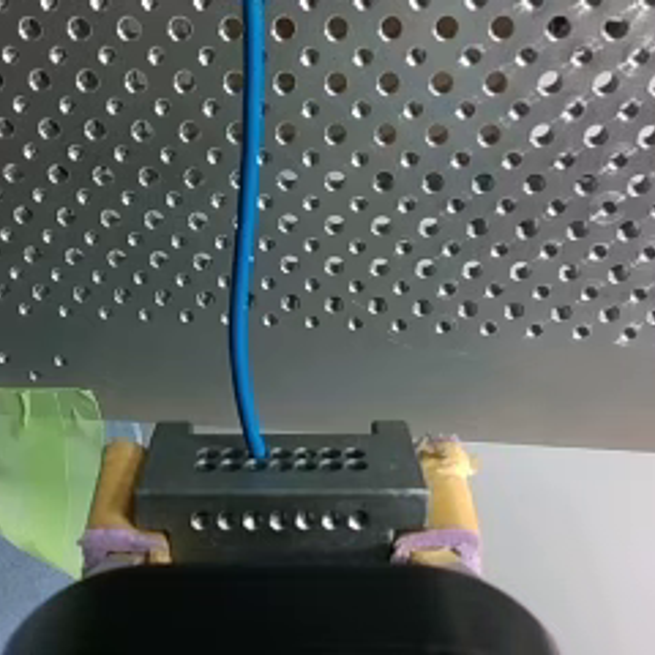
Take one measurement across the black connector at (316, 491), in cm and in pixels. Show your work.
Actual size ≈ 4.2 cm
Edges: (135, 491), (424, 491)
Apparent size = 424 - 135 = 289 px
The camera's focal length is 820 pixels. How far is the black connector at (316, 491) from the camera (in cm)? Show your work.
Depth = focal length × actual size / apparent size = 820 × 4.2 / 289 = 11.9 cm
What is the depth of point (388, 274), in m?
0.363
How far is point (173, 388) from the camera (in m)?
0.414
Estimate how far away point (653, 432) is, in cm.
39.0
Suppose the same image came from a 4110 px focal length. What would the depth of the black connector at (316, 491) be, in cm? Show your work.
Depth = focal length × actual size / apparent size = 4110 × 4.2 / 289 = 59.7 cm
